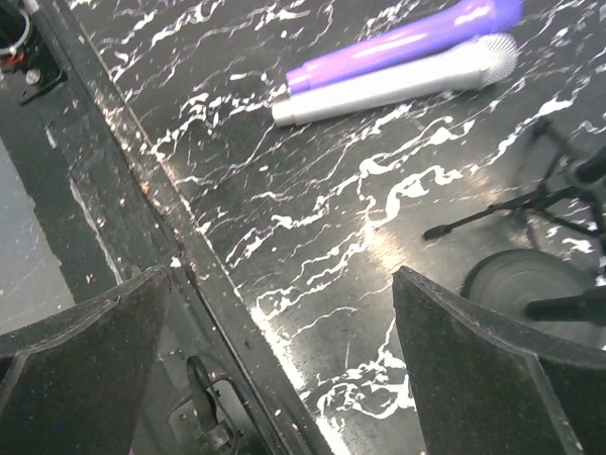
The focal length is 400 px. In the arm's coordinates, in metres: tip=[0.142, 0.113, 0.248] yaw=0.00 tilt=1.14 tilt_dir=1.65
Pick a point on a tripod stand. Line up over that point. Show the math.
Tripod stand: pixel (578, 179)
Going straight down, the gripper lands at: (322, 309)
Gap right in the picture: about 0.184 m
Gap up in the picture: about 0.080 m
Picture right, in the arm's axes = (cos(yaw), sin(yaw)) = (cos(0.00), sin(0.00)) = (1.000, 0.000)
Picture up, in the arm's axes = (-sin(yaw), cos(yaw)) = (0.000, 1.000)
Move = gap right * picture right + gap up * picture up = 0.184 * (1.000, 0.000) + 0.080 * (0.000, 1.000) = (0.184, 0.080) m
Goal = tip + move = (0.142, 0.113) + (0.184, 0.080) = (0.326, 0.193) m
Distance to move = sqrt(0.184^2 + 0.080^2) = 0.201 m
Lined up before moving (within 0.02 m)? 0.201 >= 0.02, so no
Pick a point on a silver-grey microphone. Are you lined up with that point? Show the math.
Silver-grey microphone: pixel (483, 60)
Going straight down, the gripper lands at: (322, 309)
Gap right in the picture: about 0.155 m
Gap up in the picture: about 0.220 m
Picture right, in the arm's axes = (cos(yaw), sin(yaw)) = (cos(0.00), sin(0.00)) = (1.000, 0.000)
Picture up, in the arm's axes = (-sin(yaw), cos(yaw)) = (0.000, 1.000)
Move = gap right * picture right + gap up * picture up = 0.155 * (1.000, 0.000) + 0.220 * (0.000, 1.000) = (0.155, 0.220) m
Goal = tip + move = (0.142, 0.113) + (0.155, 0.220) = (0.297, 0.333) m
Distance to move = sqrt(0.155^2 + 0.220^2) = 0.269 m
Lined up (within 0.02 m)? 0.269 >= 0.02, so no
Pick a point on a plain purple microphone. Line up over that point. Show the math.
Plain purple microphone: pixel (490, 11)
Going straight down, the gripper lands at: (322, 309)
Gap right in the picture: about 0.168 m
Gap up in the picture: about 0.271 m
Picture right, in the arm's axes = (cos(yaw), sin(yaw)) = (cos(0.00), sin(0.00)) = (1.000, 0.000)
Picture up, in the arm's axes = (-sin(yaw), cos(yaw)) = (0.000, 1.000)
Move = gap right * picture right + gap up * picture up = 0.168 * (1.000, 0.000) + 0.271 * (0.000, 1.000) = (0.168, 0.271) m
Goal = tip + move = (0.142, 0.113) + (0.168, 0.271) = (0.310, 0.384) m
Distance to move = sqrt(0.168^2 + 0.271^2) = 0.319 m
Lined up before moving (within 0.02 m)? 0.319 >= 0.02, so no
